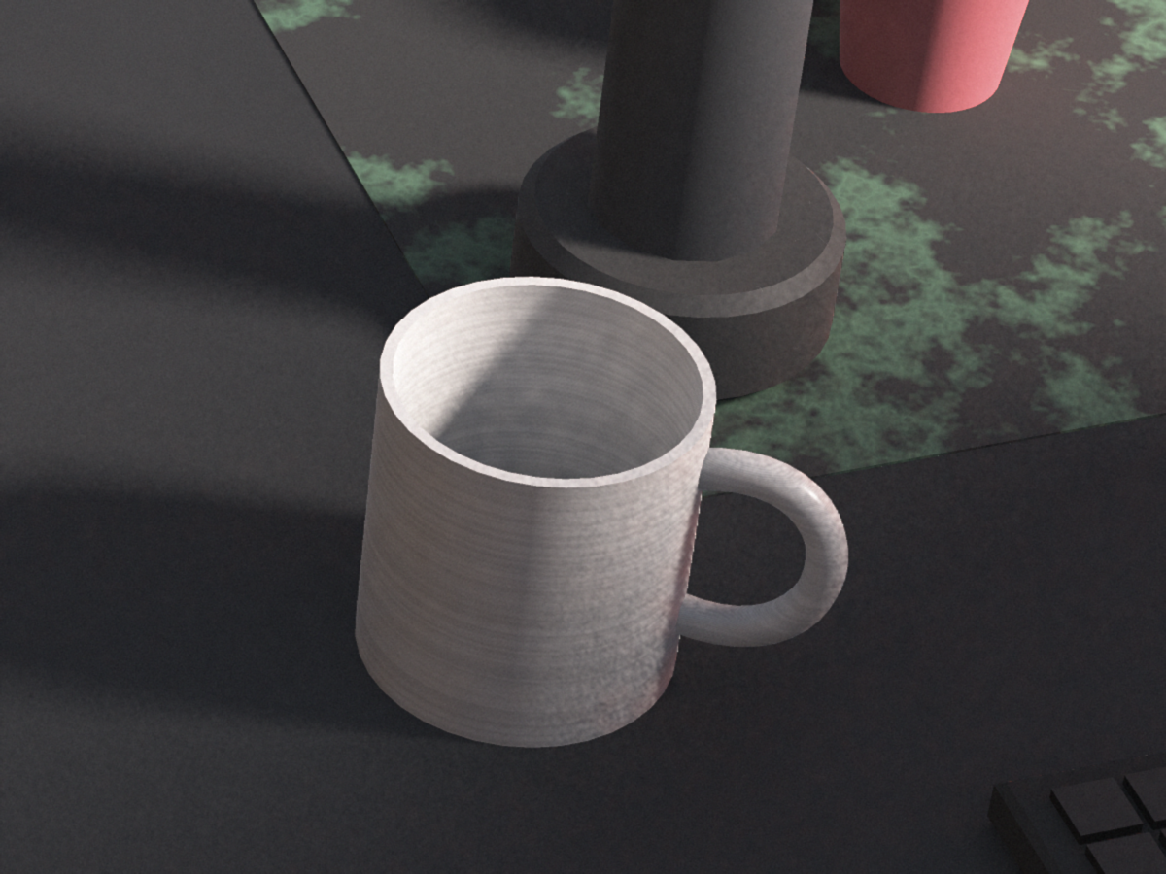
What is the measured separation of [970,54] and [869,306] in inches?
3.91

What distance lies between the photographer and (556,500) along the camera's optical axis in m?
1.05

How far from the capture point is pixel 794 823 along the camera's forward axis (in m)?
1.08

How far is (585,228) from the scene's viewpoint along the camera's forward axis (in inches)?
47.06

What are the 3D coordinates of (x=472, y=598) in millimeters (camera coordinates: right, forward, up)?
(-25, 1068, -37)

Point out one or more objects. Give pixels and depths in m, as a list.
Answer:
- mug [549,561]: 1.058 m

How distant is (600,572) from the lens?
1064mm

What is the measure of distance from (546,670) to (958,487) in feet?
0.51

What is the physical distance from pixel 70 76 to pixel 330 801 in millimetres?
294

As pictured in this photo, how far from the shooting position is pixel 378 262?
1235 millimetres

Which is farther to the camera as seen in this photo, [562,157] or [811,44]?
[811,44]

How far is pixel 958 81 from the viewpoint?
1308 millimetres

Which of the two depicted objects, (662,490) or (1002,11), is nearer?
(662,490)

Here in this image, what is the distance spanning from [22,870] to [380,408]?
13.3 cm

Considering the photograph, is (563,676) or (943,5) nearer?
(563,676)

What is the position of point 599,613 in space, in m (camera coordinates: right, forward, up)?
(0.004, 1.072, -0.041)

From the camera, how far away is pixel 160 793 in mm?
1069

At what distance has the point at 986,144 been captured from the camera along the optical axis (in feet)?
4.28
